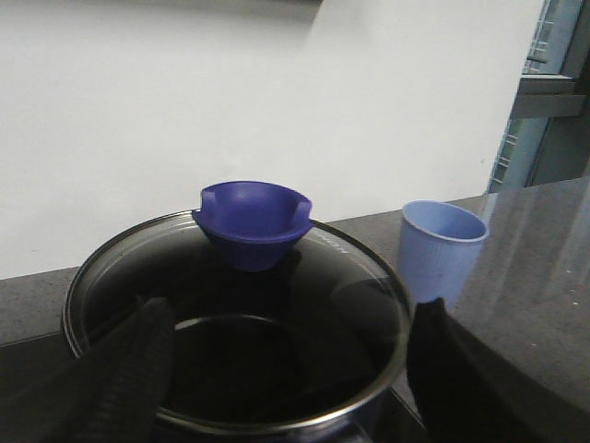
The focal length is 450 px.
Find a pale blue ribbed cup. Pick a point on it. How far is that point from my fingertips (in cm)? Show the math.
Where the fingertips would meet: pixel (293, 332), depth ≈ 11.6 cm
Pale blue ribbed cup: pixel (422, 265), depth ≈ 43.0 cm
Ahead = object depth - fingertip depth = 43.0 - 11.6 = 31.4 cm
Right of the fingertips ≈ 12.0 cm
Down from the fingertips ≈ 2.6 cm
Total distance = √(ahead² + right² + down²) = √(31.4² + 12.0² + 2.6²) = 33.7 cm
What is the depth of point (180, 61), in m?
0.431
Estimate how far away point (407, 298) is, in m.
0.239
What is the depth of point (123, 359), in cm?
8.2
